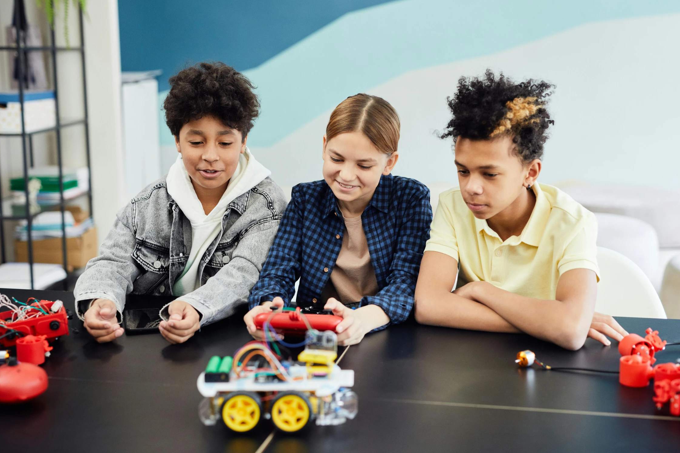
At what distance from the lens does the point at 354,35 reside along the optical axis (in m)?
3.68

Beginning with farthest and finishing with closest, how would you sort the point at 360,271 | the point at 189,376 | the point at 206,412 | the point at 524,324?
the point at 360,271, the point at 524,324, the point at 189,376, the point at 206,412

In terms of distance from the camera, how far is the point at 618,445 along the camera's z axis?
873 mm

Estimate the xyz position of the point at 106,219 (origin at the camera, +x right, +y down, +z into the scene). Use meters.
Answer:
(-1.38, -0.04, 3.73)

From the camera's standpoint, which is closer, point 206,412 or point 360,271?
point 206,412

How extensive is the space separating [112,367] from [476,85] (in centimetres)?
98

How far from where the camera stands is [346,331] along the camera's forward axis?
4.05 feet

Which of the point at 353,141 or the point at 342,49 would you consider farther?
the point at 342,49

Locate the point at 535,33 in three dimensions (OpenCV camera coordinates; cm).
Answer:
(110, -109, 354)

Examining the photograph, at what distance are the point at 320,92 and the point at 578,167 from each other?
5.16 feet

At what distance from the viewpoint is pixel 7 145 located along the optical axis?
3.61 metres

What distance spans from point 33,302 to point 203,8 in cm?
278

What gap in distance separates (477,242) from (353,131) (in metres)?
0.41

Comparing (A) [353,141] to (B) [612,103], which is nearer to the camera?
(A) [353,141]

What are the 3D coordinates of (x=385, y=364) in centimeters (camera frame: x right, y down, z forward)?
(8, 25, 116)

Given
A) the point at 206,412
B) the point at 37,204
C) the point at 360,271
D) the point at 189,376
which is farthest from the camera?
the point at 37,204

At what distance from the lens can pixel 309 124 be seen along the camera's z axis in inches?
150

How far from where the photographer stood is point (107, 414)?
954mm

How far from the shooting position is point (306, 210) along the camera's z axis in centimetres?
164

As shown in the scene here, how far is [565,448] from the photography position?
0.86 m

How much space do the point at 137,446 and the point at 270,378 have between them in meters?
0.20

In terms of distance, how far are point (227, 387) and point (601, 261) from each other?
1159 mm

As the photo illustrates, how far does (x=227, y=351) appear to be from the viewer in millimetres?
1224
